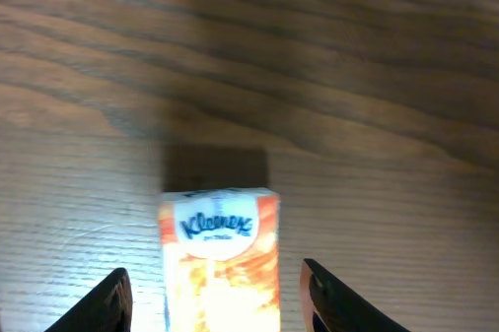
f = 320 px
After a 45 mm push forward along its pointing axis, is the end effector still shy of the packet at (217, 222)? no
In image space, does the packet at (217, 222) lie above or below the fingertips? above
